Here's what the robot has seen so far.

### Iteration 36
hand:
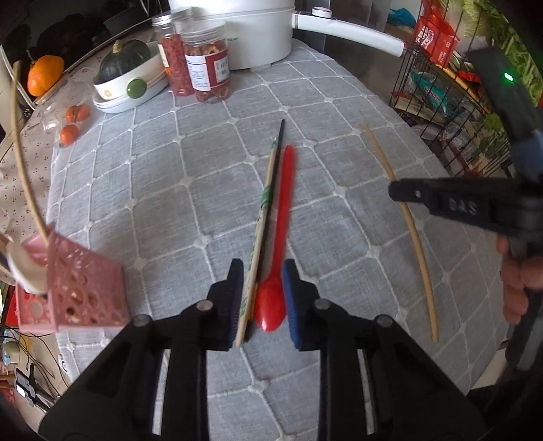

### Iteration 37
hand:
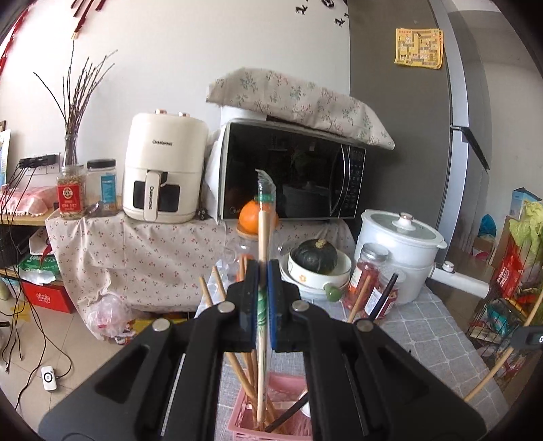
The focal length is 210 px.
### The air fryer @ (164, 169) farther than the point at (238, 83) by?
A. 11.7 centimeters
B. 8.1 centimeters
B

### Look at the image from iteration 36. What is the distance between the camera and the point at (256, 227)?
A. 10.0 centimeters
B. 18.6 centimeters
B

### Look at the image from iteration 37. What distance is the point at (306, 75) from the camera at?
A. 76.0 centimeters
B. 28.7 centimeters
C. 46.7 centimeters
A

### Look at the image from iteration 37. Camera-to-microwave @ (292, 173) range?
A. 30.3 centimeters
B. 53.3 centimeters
B

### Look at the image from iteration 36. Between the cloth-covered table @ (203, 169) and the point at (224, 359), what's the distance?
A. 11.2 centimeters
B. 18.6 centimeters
B

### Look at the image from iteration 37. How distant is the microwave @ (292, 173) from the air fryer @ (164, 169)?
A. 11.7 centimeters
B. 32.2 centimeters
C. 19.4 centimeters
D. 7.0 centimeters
B

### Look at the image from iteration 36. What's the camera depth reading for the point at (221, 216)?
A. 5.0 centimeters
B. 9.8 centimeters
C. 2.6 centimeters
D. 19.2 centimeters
D

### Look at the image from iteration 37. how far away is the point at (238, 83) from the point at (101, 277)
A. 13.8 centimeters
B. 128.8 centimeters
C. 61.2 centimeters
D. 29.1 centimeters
C

